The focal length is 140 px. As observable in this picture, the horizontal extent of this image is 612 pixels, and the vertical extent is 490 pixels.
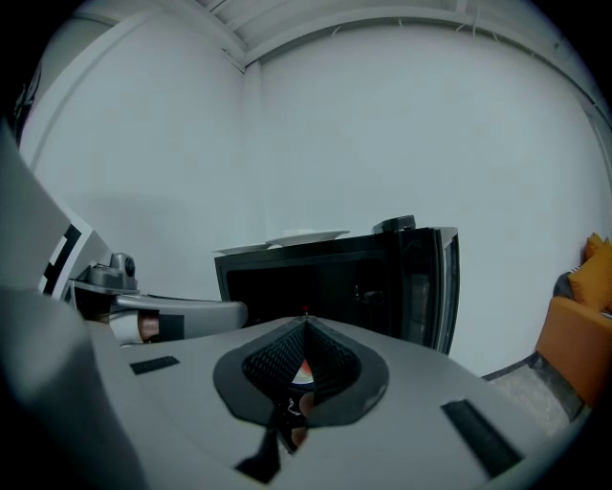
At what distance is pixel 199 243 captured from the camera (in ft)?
1.692

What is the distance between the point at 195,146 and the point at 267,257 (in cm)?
70.4

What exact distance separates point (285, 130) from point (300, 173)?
0.980 ft

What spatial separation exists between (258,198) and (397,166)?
2.199ft

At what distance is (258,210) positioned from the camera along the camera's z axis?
728 millimetres

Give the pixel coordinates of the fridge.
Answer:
(325, 278)

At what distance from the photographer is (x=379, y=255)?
0.183 metres

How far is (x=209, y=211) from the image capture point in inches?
22.35

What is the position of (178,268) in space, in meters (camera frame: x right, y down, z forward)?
(-0.477, 0.079, 0.427)

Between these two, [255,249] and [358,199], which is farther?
[358,199]

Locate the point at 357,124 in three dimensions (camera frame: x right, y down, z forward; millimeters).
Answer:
(226, -556, 524)

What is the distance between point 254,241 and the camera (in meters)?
0.746

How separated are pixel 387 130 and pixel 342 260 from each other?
661 millimetres

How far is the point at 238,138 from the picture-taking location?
729 millimetres

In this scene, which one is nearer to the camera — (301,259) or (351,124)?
(301,259)

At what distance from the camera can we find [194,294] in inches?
18.40

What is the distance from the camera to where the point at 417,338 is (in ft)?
0.415

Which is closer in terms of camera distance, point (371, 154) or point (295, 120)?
point (371, 154)
